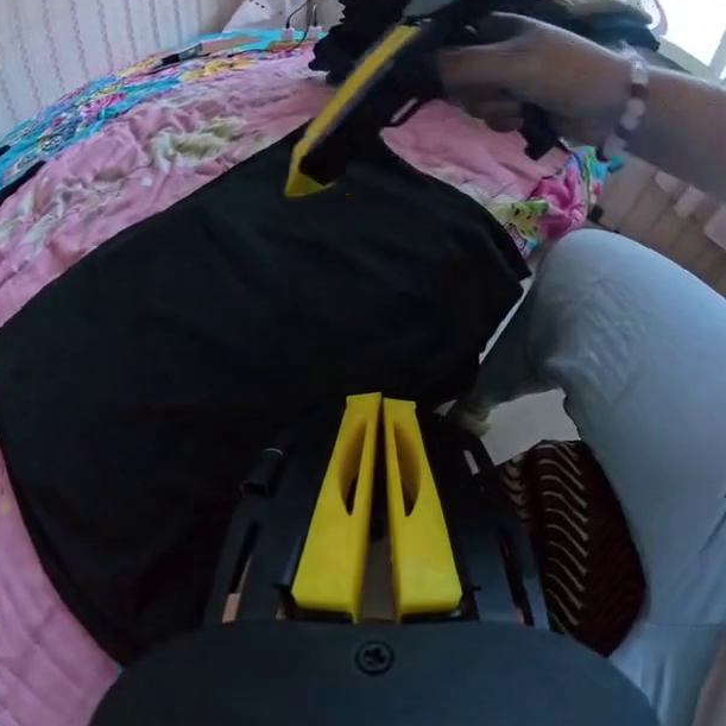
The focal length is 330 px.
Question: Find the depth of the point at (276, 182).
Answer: The point at (276, 182) sits about 38.2 cm away.

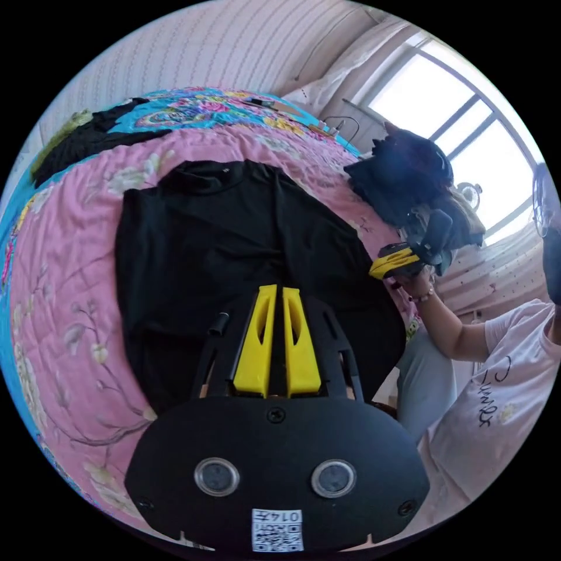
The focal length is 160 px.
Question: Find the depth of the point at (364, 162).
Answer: The point at (364, 162) sits about 51.1 cm away.

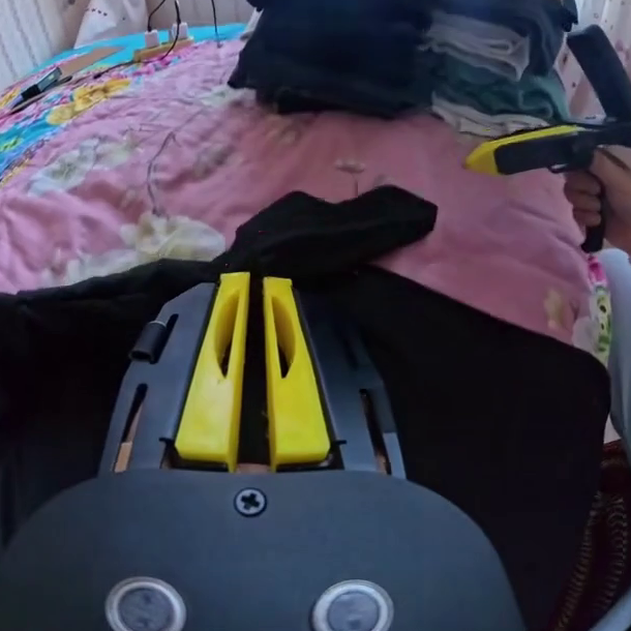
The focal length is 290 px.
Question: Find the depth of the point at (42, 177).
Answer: The point at (42, 177) sits about 29.0 cm away.

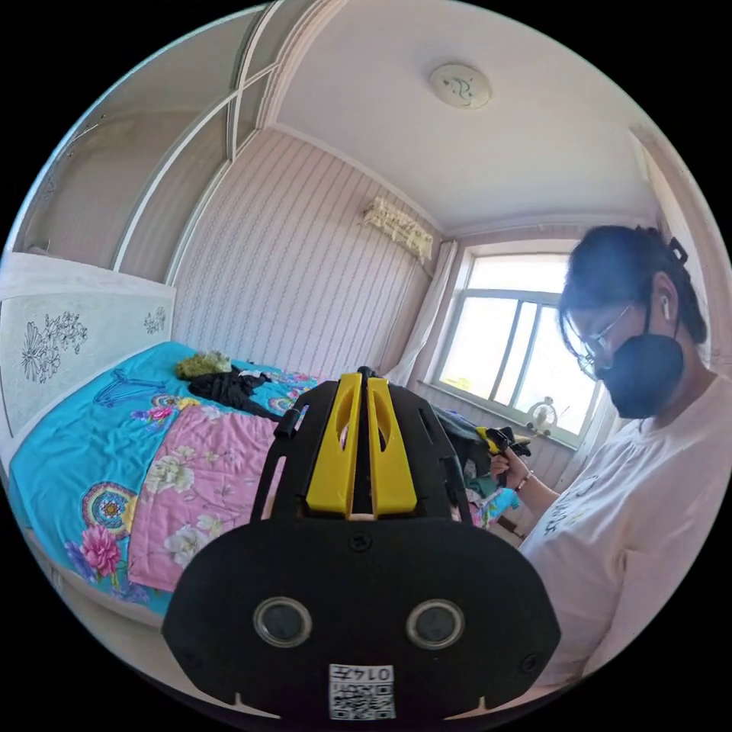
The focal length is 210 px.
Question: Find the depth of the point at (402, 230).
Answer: The point at (402, 230) sits about 261.9 cm away.

